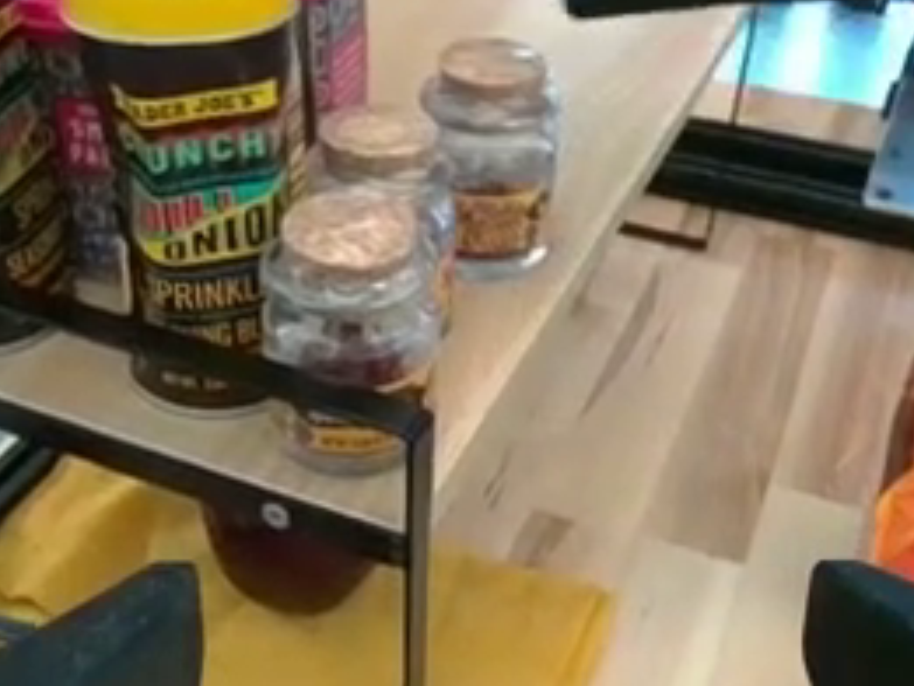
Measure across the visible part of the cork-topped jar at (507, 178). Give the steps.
Physical size ~ 6.6 cm
Edges: (476, 41), (527, 266)
Apparent size = sqrt((527 - 476)**2 + (266 - 41)**2) = 231 px
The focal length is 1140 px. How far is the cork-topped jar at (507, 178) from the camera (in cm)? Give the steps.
Depth = focal length * physical size / apparent size = 1140 * 6.6 / 231 = 32.6 cm
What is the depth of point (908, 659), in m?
0.087
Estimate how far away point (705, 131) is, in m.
0.695
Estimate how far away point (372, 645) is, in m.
0.411
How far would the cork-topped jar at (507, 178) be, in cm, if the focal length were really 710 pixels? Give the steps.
Depth = focal length * physical size / apparent size = 710 * 6.6 / 231 = 20.3 cm
